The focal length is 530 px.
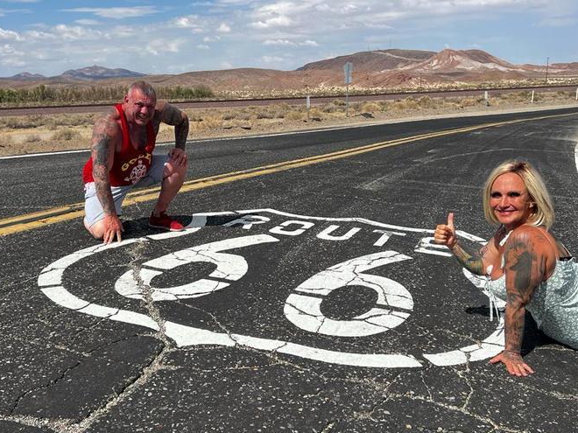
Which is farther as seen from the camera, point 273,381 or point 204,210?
point 204,210

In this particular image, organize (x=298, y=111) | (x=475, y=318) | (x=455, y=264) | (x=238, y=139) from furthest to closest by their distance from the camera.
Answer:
(x=298, y=111) > (x=238, y=139) > (x=455, y=264) > (x=475, y=318)

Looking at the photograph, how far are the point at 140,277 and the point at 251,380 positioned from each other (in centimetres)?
148

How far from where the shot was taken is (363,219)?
5.12 metres

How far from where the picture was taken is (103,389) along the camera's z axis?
7.16ft

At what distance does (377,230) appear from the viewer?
4.75m

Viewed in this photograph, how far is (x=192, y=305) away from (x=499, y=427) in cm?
172

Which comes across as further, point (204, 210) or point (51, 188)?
point (51, 188)

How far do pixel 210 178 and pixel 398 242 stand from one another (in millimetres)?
3766

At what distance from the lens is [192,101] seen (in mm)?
48479

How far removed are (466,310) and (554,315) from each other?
0.56 meters

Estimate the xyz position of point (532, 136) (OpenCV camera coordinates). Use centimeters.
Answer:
(666, -219, 1465)

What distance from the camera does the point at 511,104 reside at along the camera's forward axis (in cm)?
3963

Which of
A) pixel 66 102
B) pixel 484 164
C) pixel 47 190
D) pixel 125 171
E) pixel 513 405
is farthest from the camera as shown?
pixel 66 102

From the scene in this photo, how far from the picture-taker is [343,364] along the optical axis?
2420mm

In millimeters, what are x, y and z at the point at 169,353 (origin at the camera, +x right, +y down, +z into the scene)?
(-563, 647, 2491)

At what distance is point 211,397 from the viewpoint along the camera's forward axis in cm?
216

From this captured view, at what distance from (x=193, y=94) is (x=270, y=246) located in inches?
2363

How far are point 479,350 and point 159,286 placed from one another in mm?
1901

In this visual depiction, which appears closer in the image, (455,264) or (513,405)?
(513,405)

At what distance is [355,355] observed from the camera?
98.6 inches

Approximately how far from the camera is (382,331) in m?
2.76

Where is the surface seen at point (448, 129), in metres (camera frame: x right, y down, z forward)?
(5.14, -2.82, 17.16)
